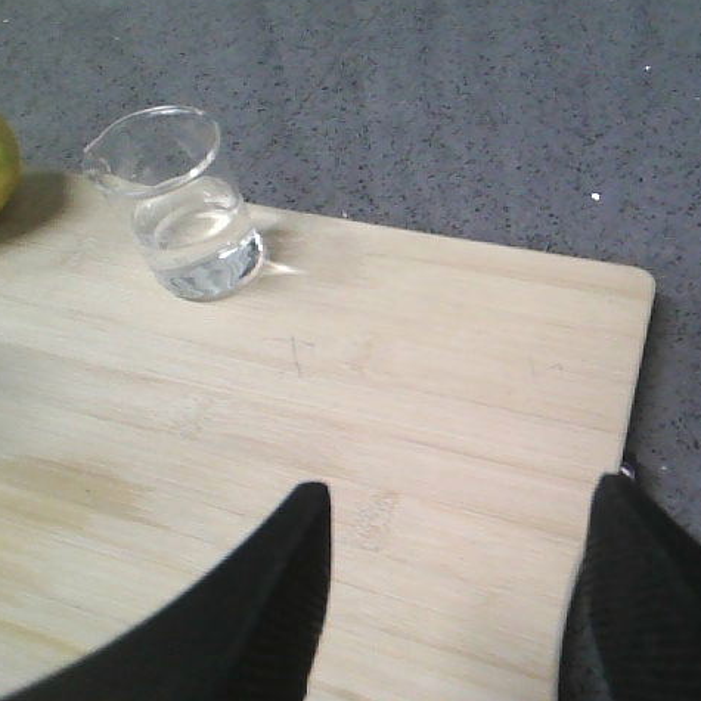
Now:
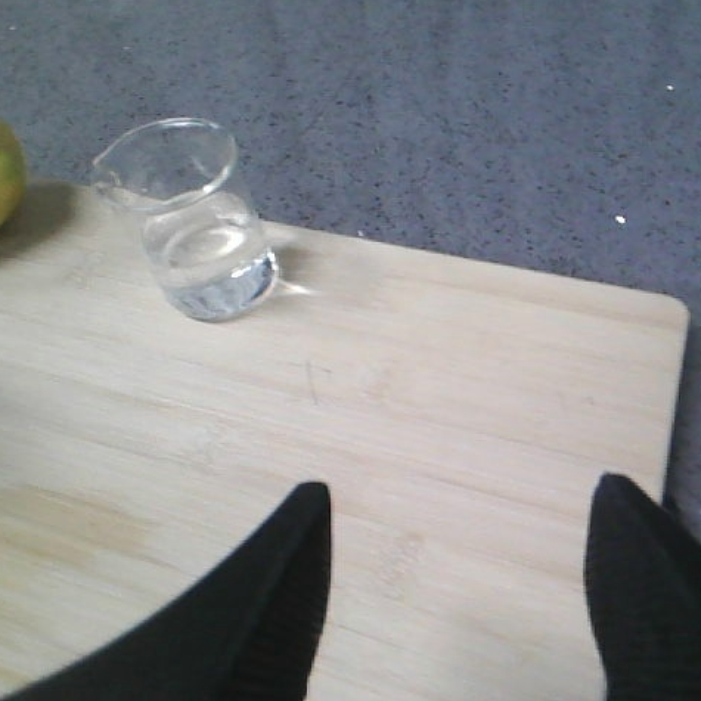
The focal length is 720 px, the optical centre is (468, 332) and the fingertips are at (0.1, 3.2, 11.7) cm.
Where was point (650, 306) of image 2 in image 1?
[619, 277]
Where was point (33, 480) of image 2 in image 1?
[32, 451]
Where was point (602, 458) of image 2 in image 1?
[568, 419]
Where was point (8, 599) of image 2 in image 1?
[8, 560]
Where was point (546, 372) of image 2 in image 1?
[519, 341]
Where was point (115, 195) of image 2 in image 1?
[106, 181]
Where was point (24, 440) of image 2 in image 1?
[22, 414]
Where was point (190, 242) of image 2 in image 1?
[178, 226]
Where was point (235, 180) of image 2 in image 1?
[220, 165]
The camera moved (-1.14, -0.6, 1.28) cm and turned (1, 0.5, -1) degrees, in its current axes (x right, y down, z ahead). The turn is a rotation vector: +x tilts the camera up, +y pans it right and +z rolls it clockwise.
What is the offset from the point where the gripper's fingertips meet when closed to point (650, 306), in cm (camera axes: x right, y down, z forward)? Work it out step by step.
Same point in image 1: (619, 277)
Lens distortion: small
Corrected for the turn = (619, 277) rotated by (-1, -0.5, 1) degrees = (613, 292)
Disparity in x = 613 - 650 = -37 px
Pixels from centre = 613 - 468 = 145 px
Depth = (focal length * move right - pixels from centre * move ahead) / disparity = (720 * (-1.14) - 145 * 1.28) / (-37) = (-820.8 - 185.6) / (-37) = -1006.4 / (-37) = 27.2 cm
Right of the camera = (x - centre x) * depth / focal length = (650 - 468) * 27.2 / 720 = 6.9 cm
Down from the camera = (y - centre y) * depth / focal length = (306 - 332) * 27.2 / 720 = -1.0 cm
From the fingertips = (right, down, depth) - fingertips = (6.9, -1.0, 27.2) - (0.1, 3.2, 11.7) = (6.8, -4.2, 15.5) cm
Would the fingertips close on that exact spot? no
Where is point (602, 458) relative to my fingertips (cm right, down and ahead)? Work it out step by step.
Same point in image 1: (568, 419)
Lens distortion: small
Corrected for the turn = (568, 419) rotated by (-1, -0.5, 1) degrees = (560, 433)
Disparity in x = 560 - 602 = -42 px
Pixels from centre = 560 - 468 = 92 px
Depth = (focal length * move right - pixels from centre * move ahead) / disparity = (720 * (-1.14) - 92 * 1.28) / (-42) = (-820.8 - 117.76) / (-42) = -938.56 / (-42) = 22.3 cm
Right of the camera = (x - centre x) * depth / focal length = (602 - 468) * 22.3 / 720 = 4.2 cm
Down from the camera = (y - centre y) * depth / focal length = (458 - 332) * 22.3 / 720 = 3.9 cm
From the fingertips = (right, down, depth) - fingertips = (4.2, 3.9, 22.3) - (0.1, 3.2, 11.7) = (4.1, 0.7, 10.6) cm
Would the fingertips close on that exact spot? no
